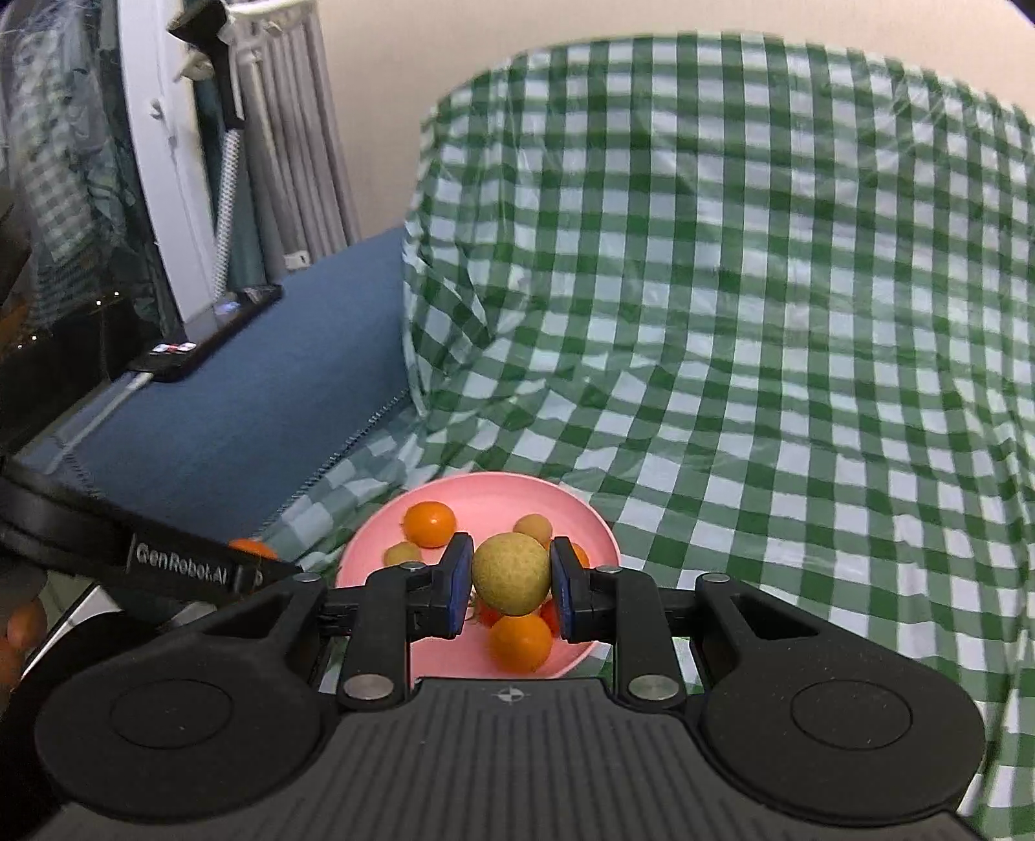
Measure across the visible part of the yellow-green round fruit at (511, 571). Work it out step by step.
True span ≈ 2.4 cm
Endpoints: (511, 532), (511, 615)
Span in pixels = 615 - 532 = 83 px
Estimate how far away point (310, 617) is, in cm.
7.8
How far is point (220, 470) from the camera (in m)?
0.309
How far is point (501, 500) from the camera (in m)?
0.391
